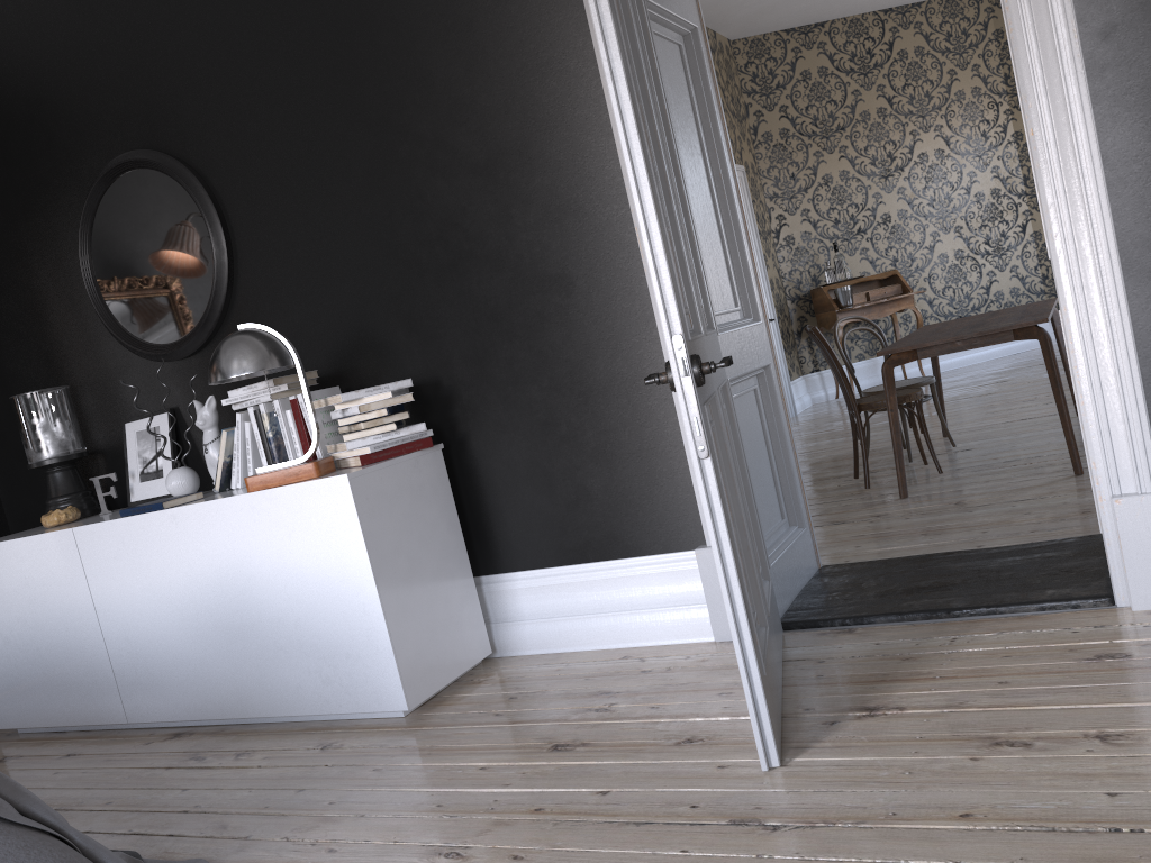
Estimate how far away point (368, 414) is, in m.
3.732
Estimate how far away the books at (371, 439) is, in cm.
375.0
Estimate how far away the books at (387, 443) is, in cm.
373.2
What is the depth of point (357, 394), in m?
3.714
